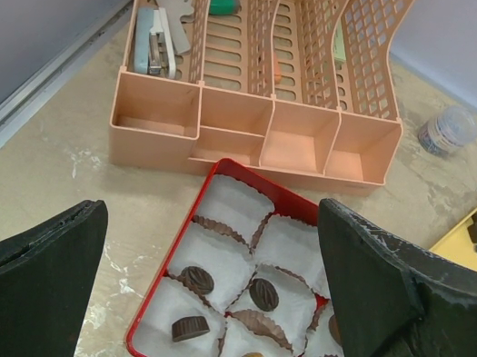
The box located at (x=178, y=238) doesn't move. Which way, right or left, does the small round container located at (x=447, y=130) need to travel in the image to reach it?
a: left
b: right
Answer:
a
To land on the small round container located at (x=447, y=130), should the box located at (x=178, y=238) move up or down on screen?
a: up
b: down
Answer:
a
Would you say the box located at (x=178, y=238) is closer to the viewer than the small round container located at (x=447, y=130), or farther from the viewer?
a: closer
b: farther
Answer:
a
